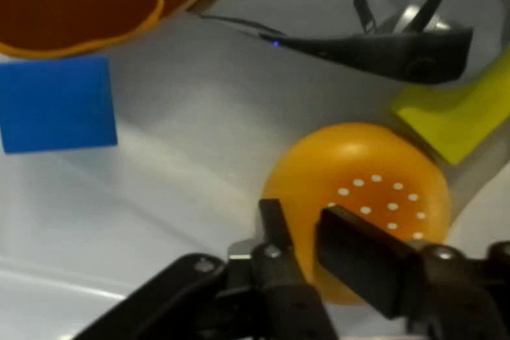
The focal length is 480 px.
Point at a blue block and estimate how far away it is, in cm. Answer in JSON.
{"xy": [54, 108], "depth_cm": 15.6}
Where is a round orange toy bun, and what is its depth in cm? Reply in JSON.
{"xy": [353, 167], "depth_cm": 15.8}
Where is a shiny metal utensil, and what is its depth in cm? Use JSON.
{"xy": [408, 7], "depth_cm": 15.2}
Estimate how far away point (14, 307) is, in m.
0.217
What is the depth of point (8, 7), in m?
0.153
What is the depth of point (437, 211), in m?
0.163
